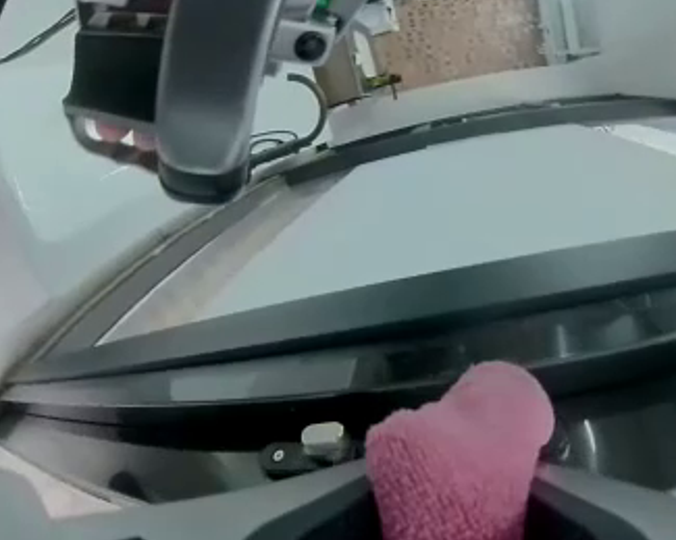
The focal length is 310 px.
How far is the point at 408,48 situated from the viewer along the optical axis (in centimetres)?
336.0

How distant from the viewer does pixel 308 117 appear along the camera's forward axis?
1.535m

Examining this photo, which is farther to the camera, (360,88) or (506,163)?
(360,88)

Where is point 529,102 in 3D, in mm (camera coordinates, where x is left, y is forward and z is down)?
(-1426, 2079, -1406)

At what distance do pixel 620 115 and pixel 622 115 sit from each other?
0.044 ft

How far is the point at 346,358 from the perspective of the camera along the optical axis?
0.752 feet

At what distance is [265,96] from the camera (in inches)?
56.97

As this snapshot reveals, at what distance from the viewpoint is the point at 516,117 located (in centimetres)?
145.0

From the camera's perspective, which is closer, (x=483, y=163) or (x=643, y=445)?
(x=643, y=445)

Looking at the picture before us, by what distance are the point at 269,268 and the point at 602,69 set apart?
9.788 feet

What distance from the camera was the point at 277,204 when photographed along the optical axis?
1.664 m

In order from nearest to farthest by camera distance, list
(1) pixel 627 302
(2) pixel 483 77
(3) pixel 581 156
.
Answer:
(1) pixel 627 302, (3) pixel 581 156, (2) pixel 483 77

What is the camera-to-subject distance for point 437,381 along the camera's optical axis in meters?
0.179

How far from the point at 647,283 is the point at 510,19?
430.8cm

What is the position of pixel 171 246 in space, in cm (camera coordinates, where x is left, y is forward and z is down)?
(60.8, 117.9, -9.0)

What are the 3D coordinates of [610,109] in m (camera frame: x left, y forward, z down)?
(-1.402, 1.217, -0.956)

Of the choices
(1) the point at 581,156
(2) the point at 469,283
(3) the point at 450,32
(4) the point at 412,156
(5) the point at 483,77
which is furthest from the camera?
(3) the point at 450,32

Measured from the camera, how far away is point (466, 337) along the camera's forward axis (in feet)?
0.641

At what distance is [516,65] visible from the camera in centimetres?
303.3

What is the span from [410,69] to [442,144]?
2589 mm

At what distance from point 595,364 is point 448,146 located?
61.64 inches

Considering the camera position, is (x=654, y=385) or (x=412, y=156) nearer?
(x=654, y=385)

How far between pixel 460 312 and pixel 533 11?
442.7 cm
